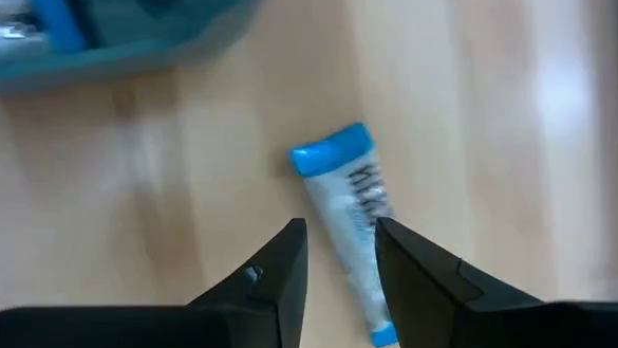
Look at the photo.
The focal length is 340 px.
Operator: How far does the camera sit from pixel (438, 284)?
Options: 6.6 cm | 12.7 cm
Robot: 6.6 cm
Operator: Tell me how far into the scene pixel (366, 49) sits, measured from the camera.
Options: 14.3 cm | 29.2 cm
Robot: 14.3 cm
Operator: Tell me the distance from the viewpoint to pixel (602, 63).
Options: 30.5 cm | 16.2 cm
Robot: 16.2 cm
